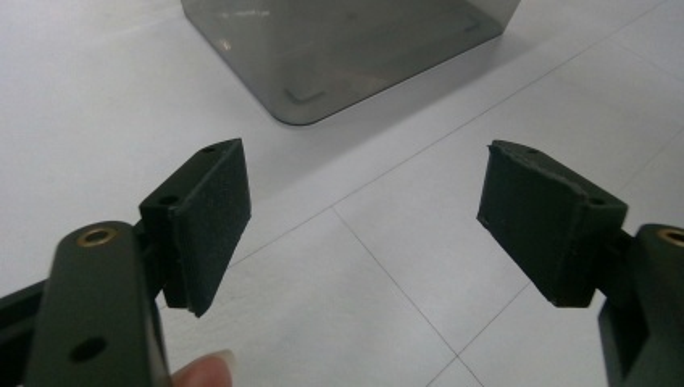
What distance separates the box at column 323, row 55 from the camera in inches? Format: JSON
Answer:
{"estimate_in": 7.1}
Determine whether the surface at column 168, row 323 is positioned at a distance of less than 3 inches from the camera. Format: JSON
Answer:
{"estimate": false}
I'd like the distance from the camera to the surface at column 242, row 137. Give it in inches. Format: JSON
Answer:
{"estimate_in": 8.3}
What is the Euclidean distance between the surface at column 631, row 302 and the box at column 323, row 55 in inches? Format: JSON
Answer:
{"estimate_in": 6.3}
Distance of the surface at column 631, row 302 from the lens in inches? Format: JSON
Answer:
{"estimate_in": 2.7}
Which is closer to the camera if you compare the surface at column 47, row 28 and the surface at column 60, row 216? Format: JSON
Answer:
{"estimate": "surface at column 60, row 216"}
Would the surface at column 563, row 279 be more than 6.2 inches from the camera in this shot? Format: JSON
Answer:
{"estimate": false}
How far do you reckon the surface at column 60, row 216 is from the surface at column 513, row 73 in inches? Format: JSON
Answer:
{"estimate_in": 12.0}
